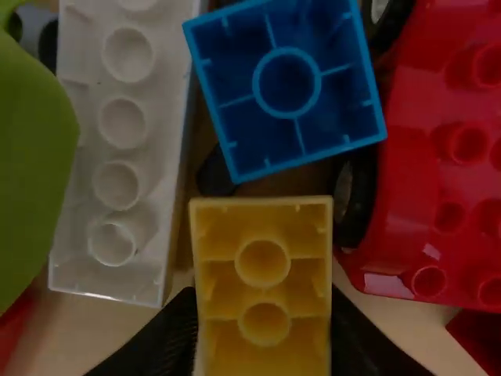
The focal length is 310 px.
In the end effector's own frame, reaching the long white block at x=121, y=164 takes a move of 3.6 centimeters left, 4.4 centimeters up and 0.4 centimeters forward.
The camera sees the yellow block at x=264, y=278 at a depth of 7.0 centimeters.
Laterally, the blue block at x=286, y=82 lies away from the gripper tips by 0.6 centimeters right.
The side offset from the fingertips to the yellow block at x=264, y=278 works out to 0.1 centimeters right.
The z-distance from the camera to the blue block at x=286, y=82 is 6.5 centimeters.
